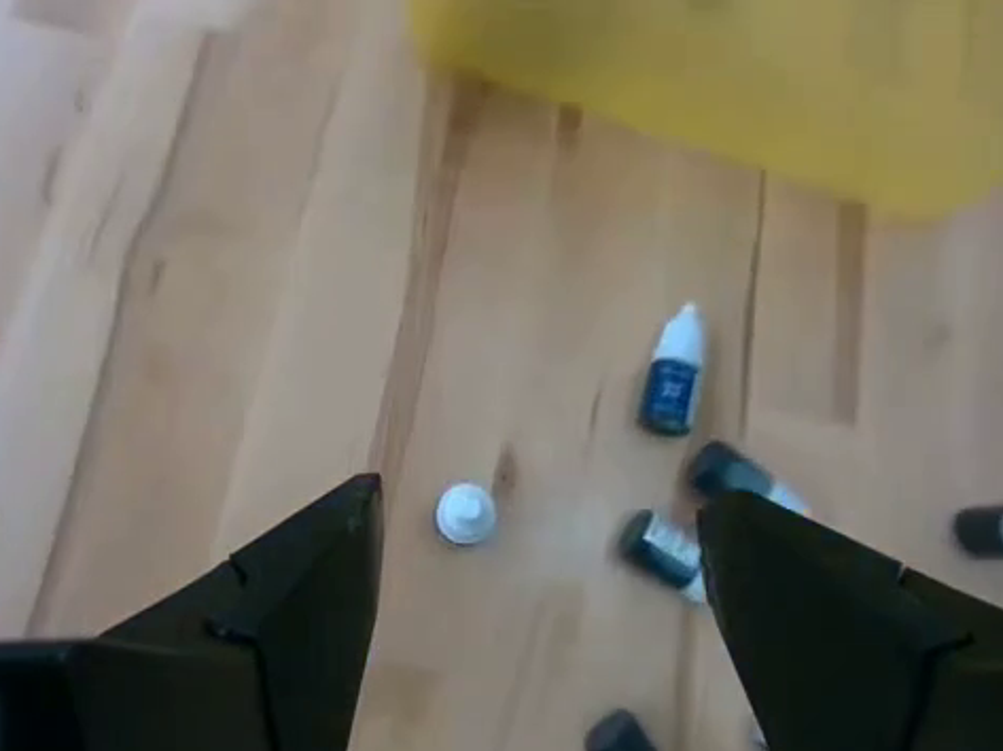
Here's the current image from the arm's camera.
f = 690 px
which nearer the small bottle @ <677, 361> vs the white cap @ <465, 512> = white cap
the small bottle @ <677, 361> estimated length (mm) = 50
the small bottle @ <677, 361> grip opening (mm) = 17
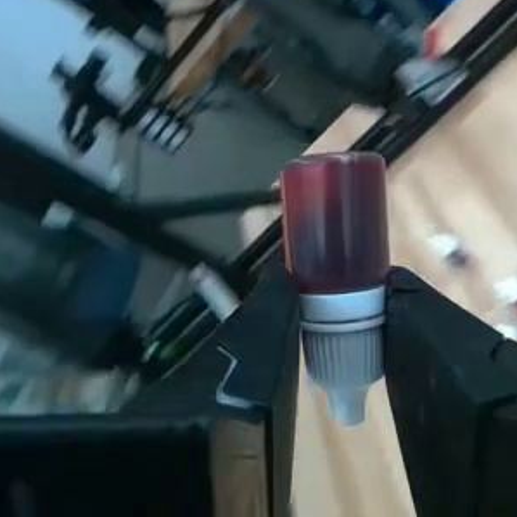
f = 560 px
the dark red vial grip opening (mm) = 18
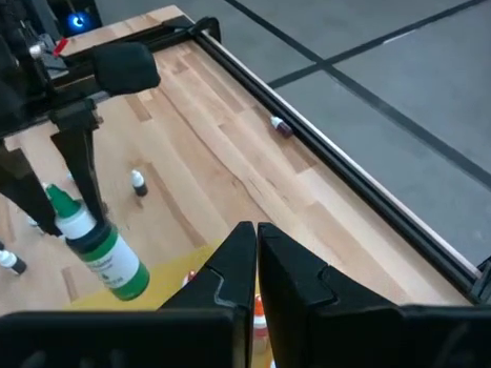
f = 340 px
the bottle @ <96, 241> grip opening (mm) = 33
